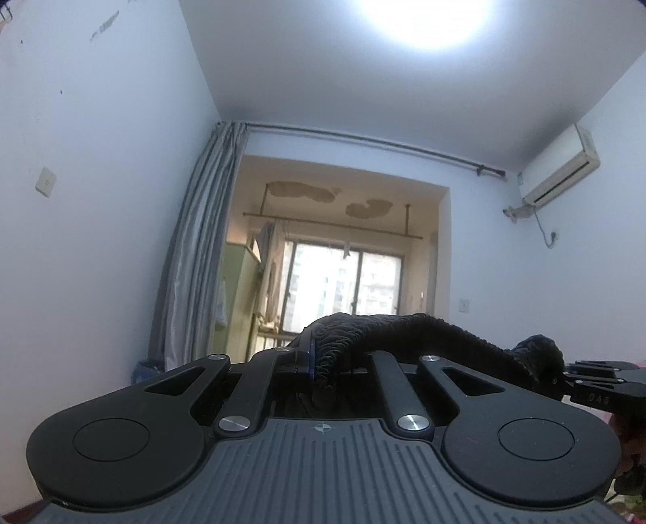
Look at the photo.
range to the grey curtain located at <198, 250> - 1.69m.
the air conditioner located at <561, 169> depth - 1.37m.
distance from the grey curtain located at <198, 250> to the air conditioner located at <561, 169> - 2.30m.
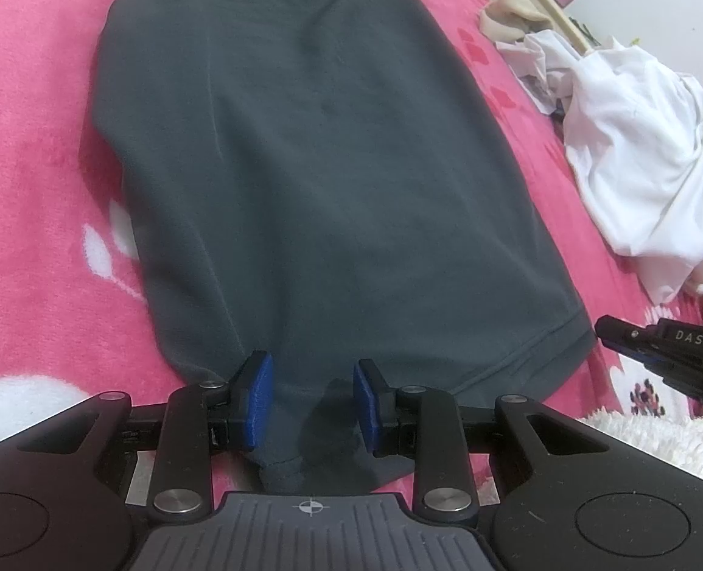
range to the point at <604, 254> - 0.45m.
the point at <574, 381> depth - 0.30m.
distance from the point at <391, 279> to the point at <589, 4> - 1.63m.
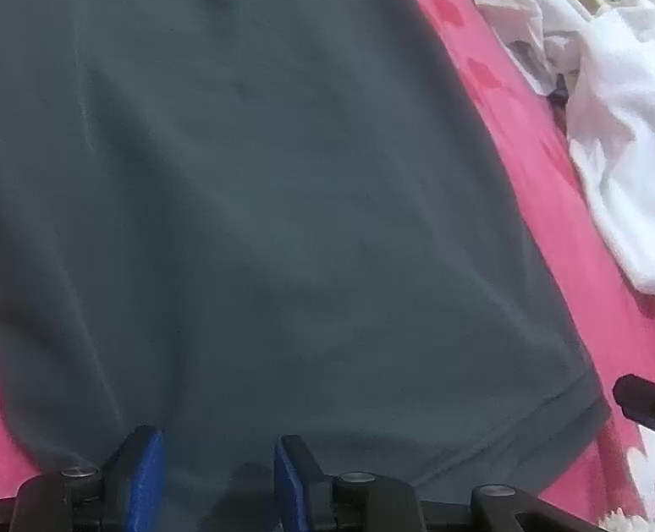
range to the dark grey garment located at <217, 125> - 0.21m.
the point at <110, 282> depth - 0.15m.
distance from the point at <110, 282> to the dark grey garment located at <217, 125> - 0.08m.
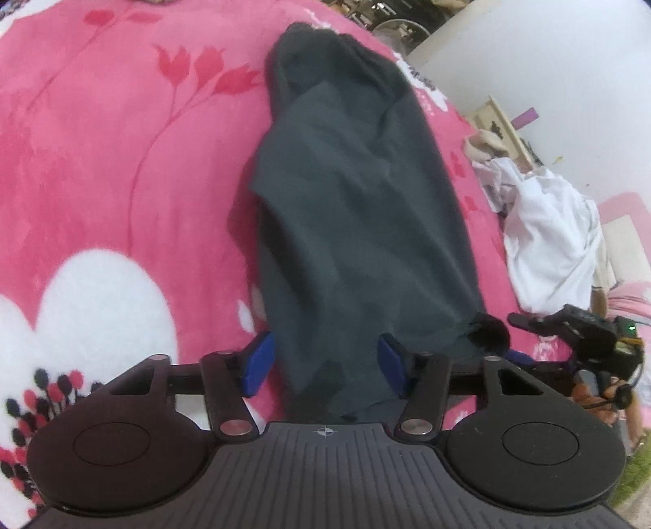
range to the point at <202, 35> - 0.26m.
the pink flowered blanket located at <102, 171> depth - 0.15m.
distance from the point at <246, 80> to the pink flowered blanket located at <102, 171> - 0.19m.
